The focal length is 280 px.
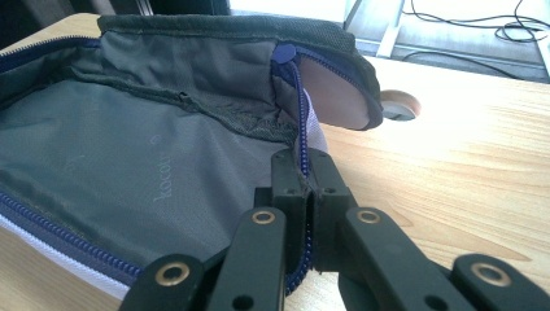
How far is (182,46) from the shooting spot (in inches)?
6.65

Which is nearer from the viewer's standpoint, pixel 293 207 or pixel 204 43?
pixel 293 207

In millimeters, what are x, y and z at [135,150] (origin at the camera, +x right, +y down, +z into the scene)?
(-77, -2, 156)

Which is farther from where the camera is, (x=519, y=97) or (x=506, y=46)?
(x=506, y=46)

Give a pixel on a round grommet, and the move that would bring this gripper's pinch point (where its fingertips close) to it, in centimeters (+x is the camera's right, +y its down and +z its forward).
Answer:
(397,105), offset (12.3, -5.9, 18.8)

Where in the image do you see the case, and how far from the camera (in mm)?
(130, 149), 157 mm

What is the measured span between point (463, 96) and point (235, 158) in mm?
273

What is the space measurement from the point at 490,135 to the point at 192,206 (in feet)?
0.895

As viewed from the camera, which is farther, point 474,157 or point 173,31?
point 474,157

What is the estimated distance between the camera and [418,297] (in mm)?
47

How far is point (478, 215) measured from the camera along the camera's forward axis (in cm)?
20.5

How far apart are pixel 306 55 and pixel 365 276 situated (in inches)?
4.18

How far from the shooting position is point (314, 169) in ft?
0.282

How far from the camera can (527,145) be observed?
0.245 meters

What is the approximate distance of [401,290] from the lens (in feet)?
0.156

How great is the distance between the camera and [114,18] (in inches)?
7.09

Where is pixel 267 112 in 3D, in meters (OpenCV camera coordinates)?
(-0.004, -0.024, 0.160)

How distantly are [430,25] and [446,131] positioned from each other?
5.781 feet

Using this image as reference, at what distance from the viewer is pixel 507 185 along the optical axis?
8.66 inches
